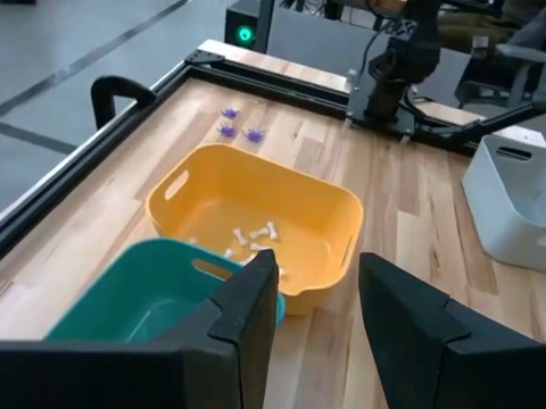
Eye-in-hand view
Let me know the depth of the point at (109, 53). Report lengths in millimeters. Just the number.
Answer:
2565
The point at (109, 53) and the point at (122, 182): distance? Report lengths in millimeters. Just the number.
Answer:
2490
the depth at the point at (122, 182)? Report lengths in millimeters. Just the number.
Answer:
481
Need depth of the point at (437, 114) from the camera. Report lengths in millimeters. Just the number.
Answer:
739
Can you tell how far the point at (110, 67) is from the camera? Report lengths in millimeters. Just the number.
Answer:
2429
